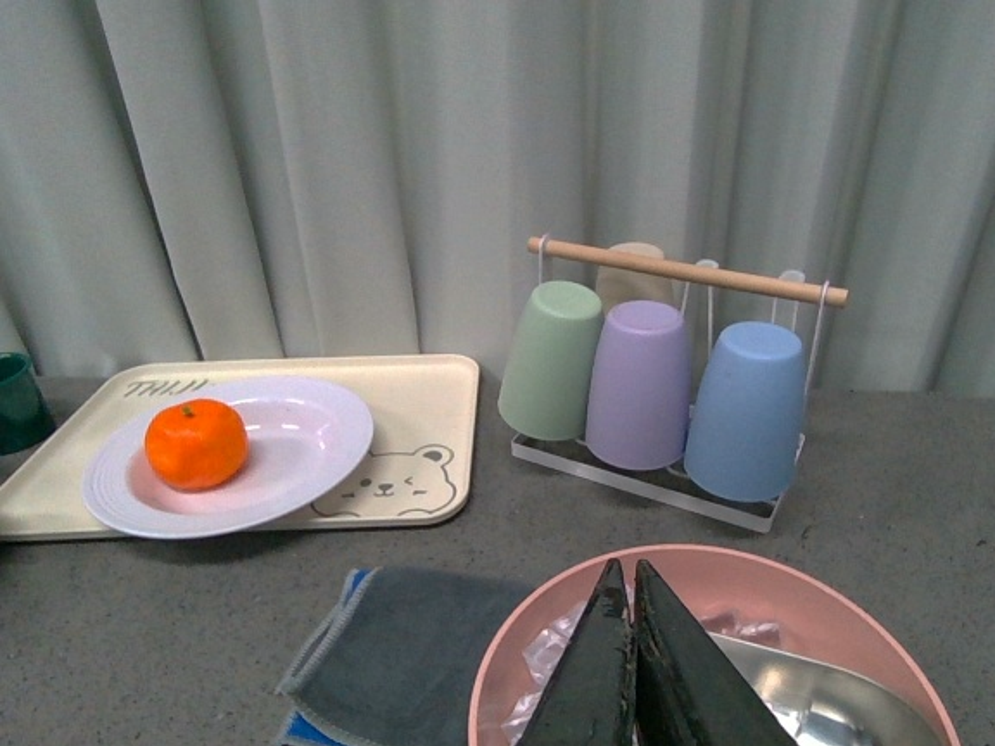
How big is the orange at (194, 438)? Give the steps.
Physical size: about 7.0 cm
Endpoints: (186, 403), (207, 487)
Apparent size = sqrt((207 - 186)^2 + (487 - 403)^2) = 87 px
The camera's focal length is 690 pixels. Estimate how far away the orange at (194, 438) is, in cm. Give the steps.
Distance = focal length * physical size / apparent size = 690 * 7.0 / 87 = 55.5 cm
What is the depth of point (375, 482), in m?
0.581
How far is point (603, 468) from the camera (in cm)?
58.2
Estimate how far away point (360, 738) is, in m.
0.374
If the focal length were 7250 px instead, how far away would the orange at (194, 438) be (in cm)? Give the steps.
Distance = focal length * physical size / apparent size = 7250 * 7.0 / 87 = 583.3 cm
